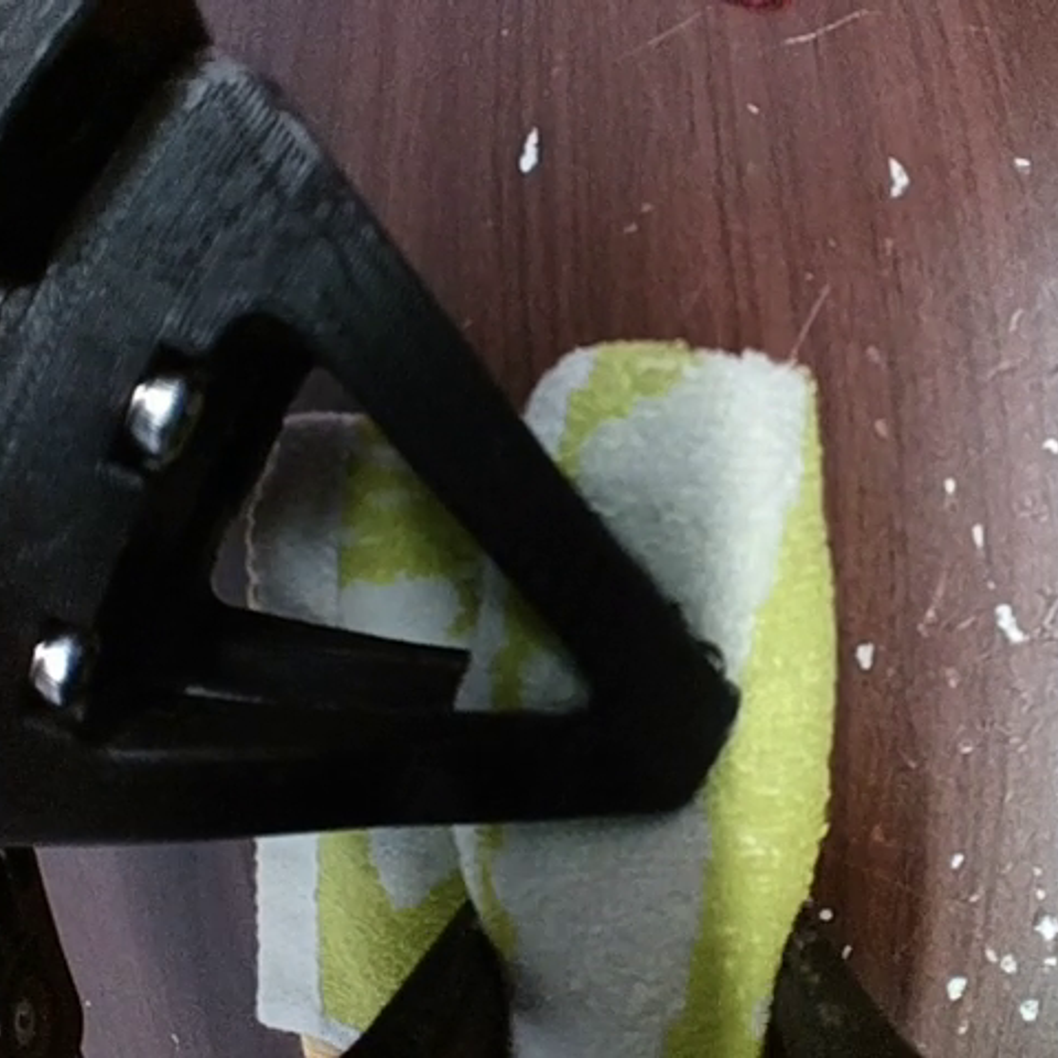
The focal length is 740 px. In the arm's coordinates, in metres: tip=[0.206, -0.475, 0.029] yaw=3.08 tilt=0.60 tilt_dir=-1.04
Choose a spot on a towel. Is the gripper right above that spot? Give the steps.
Towel: at (638, 931)
Going straight down, the gripper lands at: (633, 935)
Gap right in the picture ≈ 0.007 m
Gap up in the picture ≈ 0.008 m
Picture right, in the arm's axes = (cos(yaw), sin(yaw)) = (cos(3.08), sin(3.08)) = (-0.998, 0.062)
Picture up, in the arm's axes = (-sin(yaw), cos(yaw)) = (-0.062, -0.998)
Move = gap right × picture right + gap up × picture up = 0.007 × (-0.998, 0.062) + 0.008 × (-0.062, -0.998) = (-0.007, -0.008) m
Target = tip + move = (0.206, -0.475) + (-0.007, -0.008) = (0.199, -0.483) m
Length of the move = √((-0.007)² + (-0.008)²) = 0.011 m
Lined up (within 0.02 m)? 0.011 < 0.02, so yes
